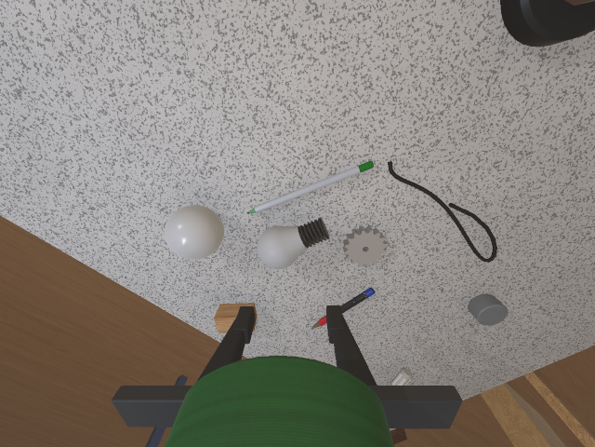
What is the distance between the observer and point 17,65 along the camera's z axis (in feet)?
0.647

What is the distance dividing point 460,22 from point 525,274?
29.5cm

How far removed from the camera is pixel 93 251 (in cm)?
28.1

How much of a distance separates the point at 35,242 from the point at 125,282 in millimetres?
1518

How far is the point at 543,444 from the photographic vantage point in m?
1.288

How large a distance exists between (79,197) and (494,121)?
1.431ft

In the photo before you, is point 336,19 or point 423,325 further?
point 423,325

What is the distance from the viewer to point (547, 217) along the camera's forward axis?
0.250 meters

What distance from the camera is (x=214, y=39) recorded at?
0.612ft

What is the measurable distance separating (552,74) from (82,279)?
1.946 meters

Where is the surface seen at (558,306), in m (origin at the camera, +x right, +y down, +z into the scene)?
(0.358, 0.114, 0.307)

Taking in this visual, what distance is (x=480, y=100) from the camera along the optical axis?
0.662 ft

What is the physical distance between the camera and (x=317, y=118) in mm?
211

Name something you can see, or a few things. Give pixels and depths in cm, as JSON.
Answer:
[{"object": "ball", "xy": [193, 232], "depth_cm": 20.7}, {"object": "pen", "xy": [312, 187], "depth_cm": 23.2}, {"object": "gear", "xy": [369, 243], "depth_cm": 25.5}, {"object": "pencil", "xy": [349, 304], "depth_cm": 30.2}, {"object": "cylinder", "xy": [487, 309], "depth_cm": 28.3}, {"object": "bulb", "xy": [289, 242], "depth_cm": 22.5}]

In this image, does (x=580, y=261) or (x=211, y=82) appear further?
(x=580, y=261)

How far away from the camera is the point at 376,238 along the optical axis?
252 millimetres

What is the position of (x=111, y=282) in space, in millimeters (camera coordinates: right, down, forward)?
(-1118, 354, 1338)

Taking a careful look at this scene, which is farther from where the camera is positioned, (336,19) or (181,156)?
(181,156)
